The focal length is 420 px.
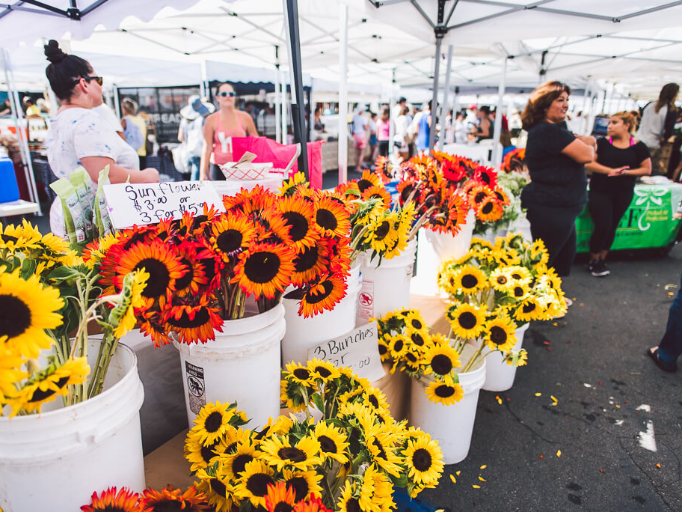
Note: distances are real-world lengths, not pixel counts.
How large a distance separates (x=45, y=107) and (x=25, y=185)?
2894 millimetres

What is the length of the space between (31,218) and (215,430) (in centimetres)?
519

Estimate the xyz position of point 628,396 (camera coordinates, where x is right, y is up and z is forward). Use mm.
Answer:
(1611, -787, 2370)

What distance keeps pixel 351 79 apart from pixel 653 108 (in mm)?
6009

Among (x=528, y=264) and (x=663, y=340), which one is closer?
(x=528, y=264)

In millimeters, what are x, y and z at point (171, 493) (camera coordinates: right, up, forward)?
(-291, -407, 708)

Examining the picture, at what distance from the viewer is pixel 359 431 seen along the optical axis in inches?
33.7

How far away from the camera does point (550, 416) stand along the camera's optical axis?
7.25 feet

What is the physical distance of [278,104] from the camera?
24.2 ft

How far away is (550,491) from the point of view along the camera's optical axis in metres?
1.73

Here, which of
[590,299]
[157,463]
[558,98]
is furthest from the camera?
[590,299]

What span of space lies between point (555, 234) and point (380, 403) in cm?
219

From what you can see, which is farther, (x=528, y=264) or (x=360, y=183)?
(x=528, y=264)

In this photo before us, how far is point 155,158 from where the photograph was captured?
8.02m

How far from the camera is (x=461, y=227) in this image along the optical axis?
214 centimetres

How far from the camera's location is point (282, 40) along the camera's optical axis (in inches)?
207

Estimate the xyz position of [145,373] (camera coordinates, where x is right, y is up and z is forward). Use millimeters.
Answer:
(-508, -306, 1068)

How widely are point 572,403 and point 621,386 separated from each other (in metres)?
0.39

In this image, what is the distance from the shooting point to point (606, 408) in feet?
7.44

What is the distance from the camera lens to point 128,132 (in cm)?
615

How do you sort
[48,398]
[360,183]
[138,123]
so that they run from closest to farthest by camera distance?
[48,398] → [360,183] → [138,123]

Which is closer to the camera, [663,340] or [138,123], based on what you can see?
[663,340]

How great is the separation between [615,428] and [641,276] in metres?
2.74
